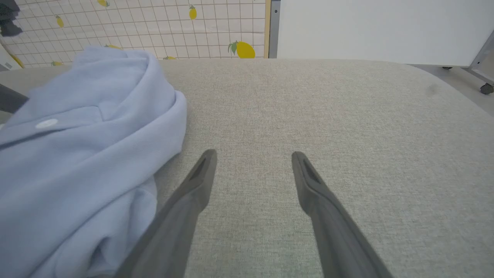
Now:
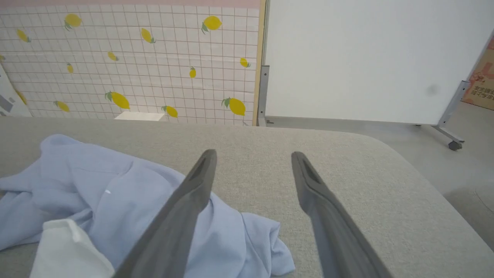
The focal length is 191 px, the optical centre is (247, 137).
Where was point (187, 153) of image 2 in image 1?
[194, 84]
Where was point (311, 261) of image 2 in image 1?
[361, 185]
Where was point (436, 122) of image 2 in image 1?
[468, 64]
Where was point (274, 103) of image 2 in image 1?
[287, 47]
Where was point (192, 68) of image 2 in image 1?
[191, 6]
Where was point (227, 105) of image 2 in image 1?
[234, 50]
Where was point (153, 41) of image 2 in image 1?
out of view
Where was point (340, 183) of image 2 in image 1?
[384, 106]
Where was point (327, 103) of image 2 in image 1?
[347, 44]
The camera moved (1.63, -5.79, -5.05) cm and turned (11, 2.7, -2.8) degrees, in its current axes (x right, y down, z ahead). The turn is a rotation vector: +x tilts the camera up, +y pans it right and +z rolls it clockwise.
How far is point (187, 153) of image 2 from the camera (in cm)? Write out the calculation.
Same point in image 1: (194, 84)
Lens distortion: small
With the camera's turn undone = (194, 84) rotated by (-11, -2.7, 2.8) degrees = (188, 119)
Parallax in y = 119 - 153 = -34 px
Pixels from centre = 119 - 137 = -18 px
Depth = (focal length * move down - pixels from centre * move ahead) / parallax = (191 * (-5.79) - (-18) * (-5.05)) / (-34) = (-1105.89 - 90.9) / (-34) = -1196.79 / (-34) = 35.2 cm
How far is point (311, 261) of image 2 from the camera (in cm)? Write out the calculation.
Same point in image 1: (361, 185)
Lens distortion: small
With the camera's turn undone = (361, 185) rotated by (-11, -2.7, 2.8) degrees = (353, 230)
Parallax in x = 353 - 311 = 42 px
Pixels from centre = 353 - 247 = 106 px
Depth = (focal length * move right - pixels from centre * move ahead) / parallax = (191 * 1.63 - 106 * (-5.05)) / 42 = (311.33 - (-535.3)) / 42 = 846.63 / 42 = 20.2 cm
